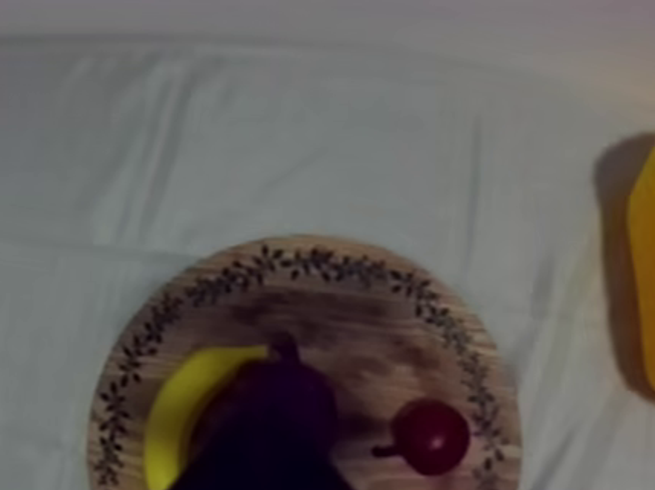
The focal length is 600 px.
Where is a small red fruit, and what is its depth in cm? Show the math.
Location: (429, 423)
Edge pixels: (413, 467), (438, 401)
Apparent span = sqrt((438 - 413)**2 + (467 - 401)**2) = 71 px
Actual span ~ 4.4 cm
Distance from the camera = focal length * actual span / apparent span = 600 * 4.4 / 71 = 37.2 cm
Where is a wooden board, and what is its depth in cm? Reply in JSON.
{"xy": [387, 332], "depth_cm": 40.8}
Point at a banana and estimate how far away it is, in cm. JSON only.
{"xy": [202, 376], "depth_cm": 39.3}
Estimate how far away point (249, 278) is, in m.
0.43
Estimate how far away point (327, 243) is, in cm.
42.2
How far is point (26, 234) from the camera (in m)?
0.47
